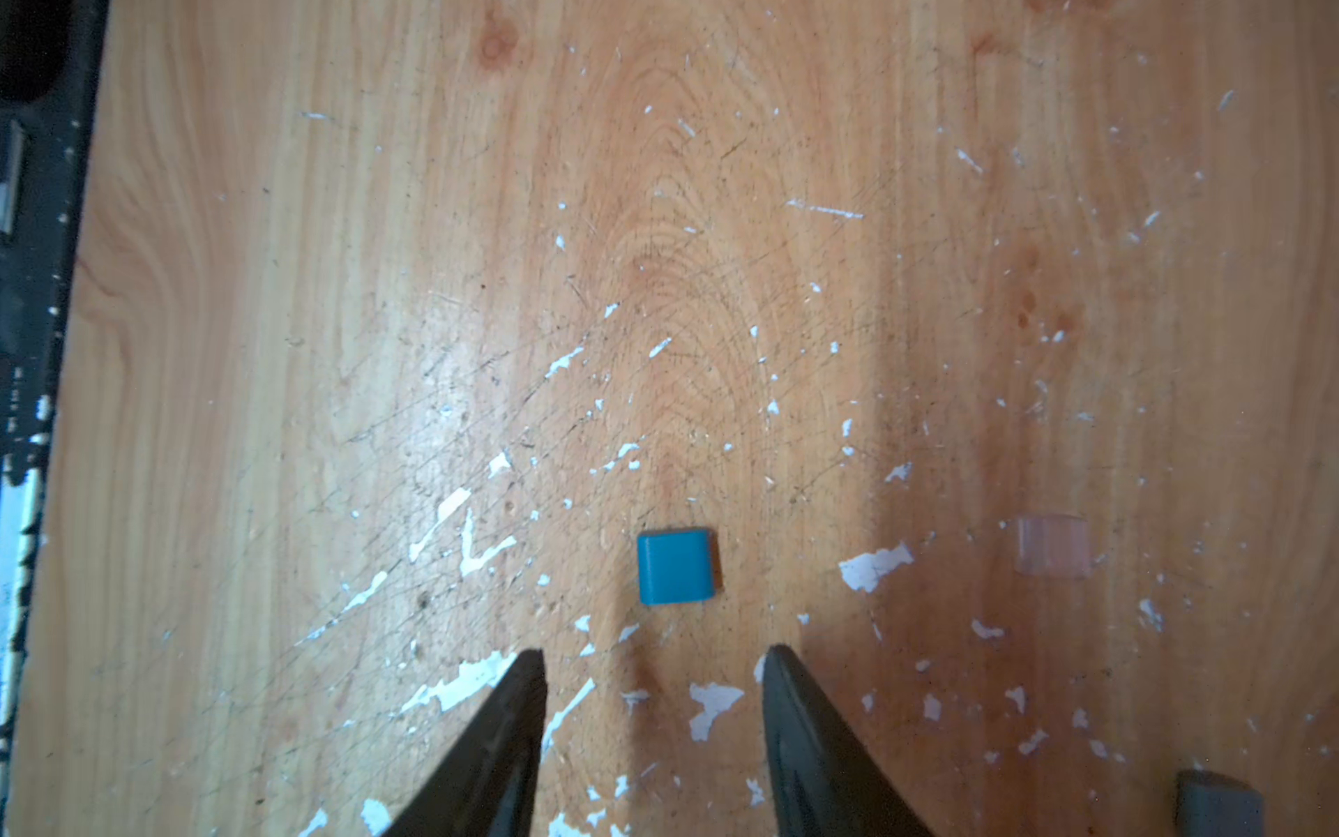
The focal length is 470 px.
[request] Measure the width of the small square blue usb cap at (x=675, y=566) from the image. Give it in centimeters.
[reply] 2.1 cm
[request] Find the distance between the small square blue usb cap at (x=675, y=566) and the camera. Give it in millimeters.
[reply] 121 mm
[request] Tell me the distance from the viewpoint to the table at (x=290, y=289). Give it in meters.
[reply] 0.134 m
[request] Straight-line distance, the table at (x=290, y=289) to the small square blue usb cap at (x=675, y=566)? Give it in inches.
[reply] 5.1 in
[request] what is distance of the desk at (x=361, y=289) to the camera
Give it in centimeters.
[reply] 13.3 cm
